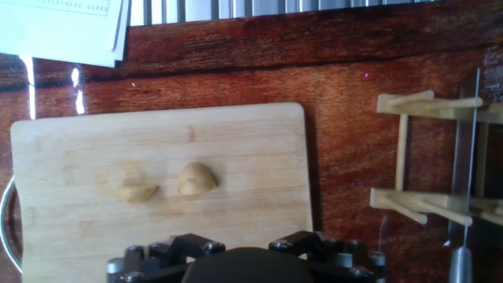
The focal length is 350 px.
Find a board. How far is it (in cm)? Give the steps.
Pixel: (74, 152)
Edges: (21, 203), (308, 182)
Apparent span = √((308 − 21)² + (203 − 182)²) = 288 px
True span ≈ 32.7 cm
Distance from the camera = focal length × true span ÷ apparent span = 350 × 32.7 ÷ 288 = 39.7 cm
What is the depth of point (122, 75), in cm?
42.1
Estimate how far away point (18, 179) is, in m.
0.40
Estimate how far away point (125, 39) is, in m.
0.42
